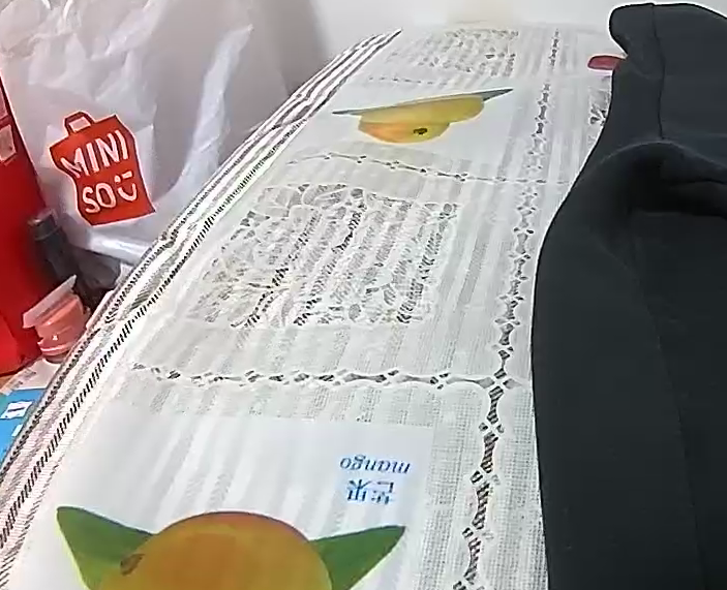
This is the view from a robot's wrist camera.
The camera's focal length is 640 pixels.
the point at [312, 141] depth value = 11 in.
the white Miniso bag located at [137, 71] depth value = 17 in.
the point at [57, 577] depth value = 5 in.
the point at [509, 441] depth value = 5 in.
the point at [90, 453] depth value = 6 in.
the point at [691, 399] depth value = 5 in.
